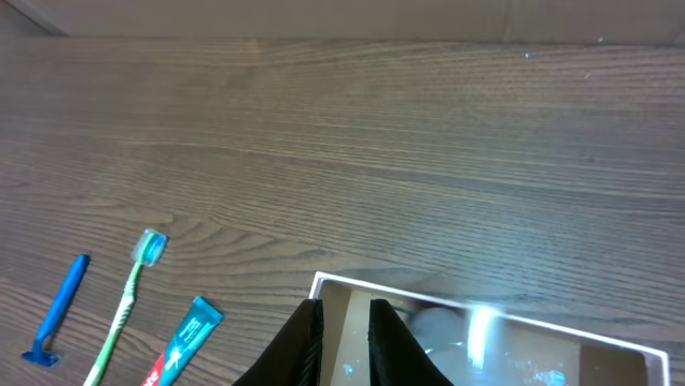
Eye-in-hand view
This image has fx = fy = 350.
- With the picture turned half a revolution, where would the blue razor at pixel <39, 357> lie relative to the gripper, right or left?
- right
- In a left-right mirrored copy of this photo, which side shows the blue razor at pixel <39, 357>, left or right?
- right
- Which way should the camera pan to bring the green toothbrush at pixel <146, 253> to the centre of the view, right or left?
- left
